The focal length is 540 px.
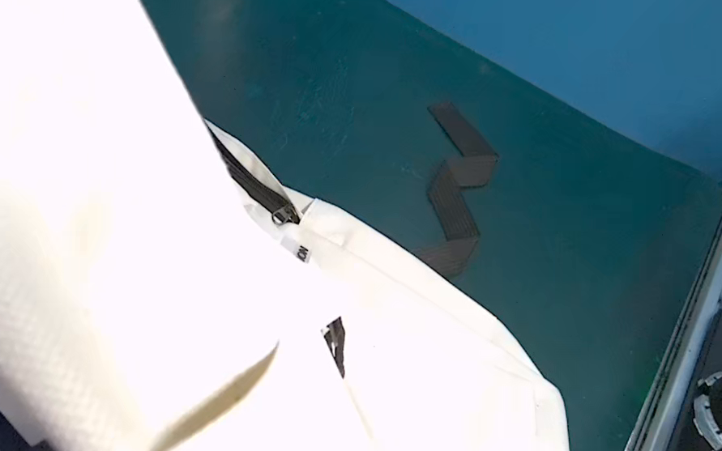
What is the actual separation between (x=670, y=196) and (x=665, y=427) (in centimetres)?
21.3

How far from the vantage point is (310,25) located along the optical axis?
1.766ft

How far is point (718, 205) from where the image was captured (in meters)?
0.51

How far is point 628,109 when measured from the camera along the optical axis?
0.56 metres

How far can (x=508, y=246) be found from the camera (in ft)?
1.40

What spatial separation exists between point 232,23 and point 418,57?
7.19 inches

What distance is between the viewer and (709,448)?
1.190ft

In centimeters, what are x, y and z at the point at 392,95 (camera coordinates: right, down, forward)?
(2.6, -11.0, 50.3)

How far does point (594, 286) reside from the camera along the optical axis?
0.42 meters

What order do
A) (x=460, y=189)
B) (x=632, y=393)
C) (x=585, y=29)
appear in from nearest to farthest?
1. (x=632, y=393)
2. (x=460, y=189)
3. (x=585, y=29)

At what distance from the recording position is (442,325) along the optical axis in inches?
14.14

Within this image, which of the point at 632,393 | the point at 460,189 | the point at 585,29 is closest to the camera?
the point at 632,393

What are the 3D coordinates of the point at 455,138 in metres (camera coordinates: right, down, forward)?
(0.080, -0.071, 0.486)

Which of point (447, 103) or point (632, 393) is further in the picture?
point (447, 103)

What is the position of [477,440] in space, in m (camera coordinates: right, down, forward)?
(0.067, 0.118, 0.322)

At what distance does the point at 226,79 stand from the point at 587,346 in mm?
348

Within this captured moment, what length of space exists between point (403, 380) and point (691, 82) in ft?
1.30

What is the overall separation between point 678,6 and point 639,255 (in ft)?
0.70

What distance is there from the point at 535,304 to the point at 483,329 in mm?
59

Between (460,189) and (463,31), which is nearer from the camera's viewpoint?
(460,189)

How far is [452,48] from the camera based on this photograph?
1.861 feet

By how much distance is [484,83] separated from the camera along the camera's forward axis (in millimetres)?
542
